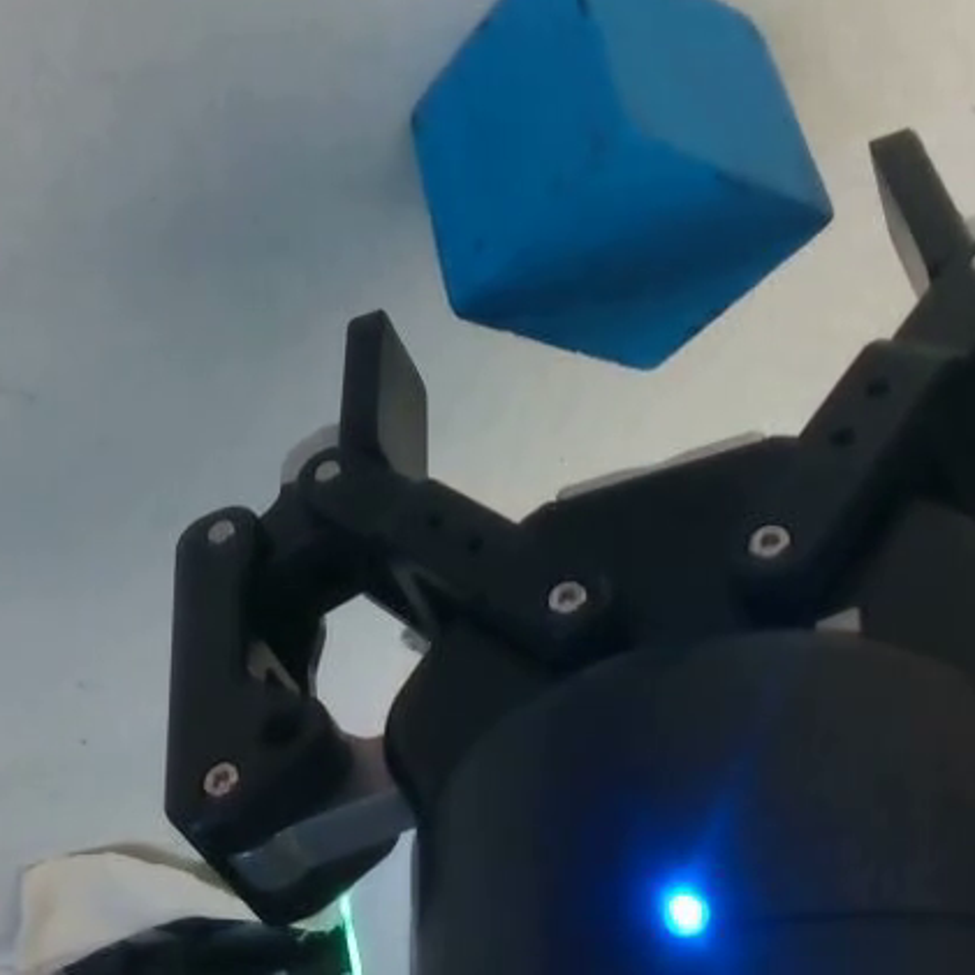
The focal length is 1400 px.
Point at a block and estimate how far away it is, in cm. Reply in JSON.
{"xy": [614, 154], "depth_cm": 21.5}
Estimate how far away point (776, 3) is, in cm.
26.1
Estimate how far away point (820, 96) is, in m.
0.283
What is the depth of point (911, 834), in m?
0.103
